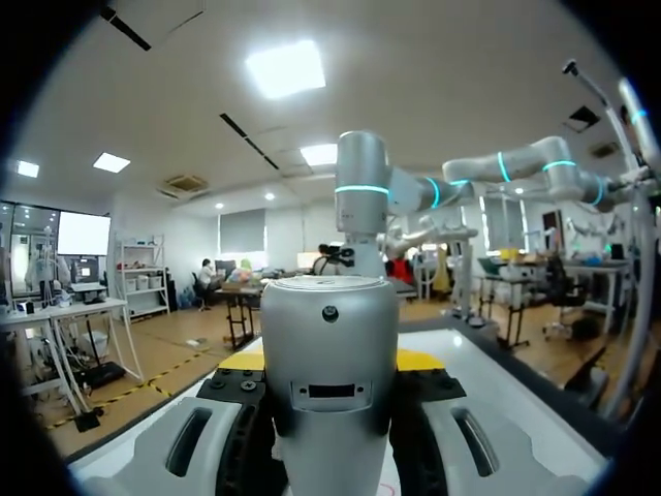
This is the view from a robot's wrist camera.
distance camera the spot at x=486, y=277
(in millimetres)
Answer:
About 1966 millimetres.
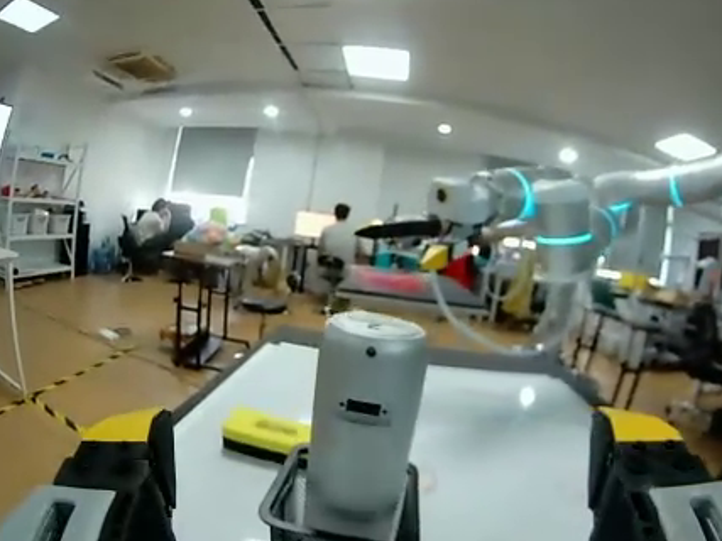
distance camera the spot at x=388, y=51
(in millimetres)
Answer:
About 2686 millimetres.
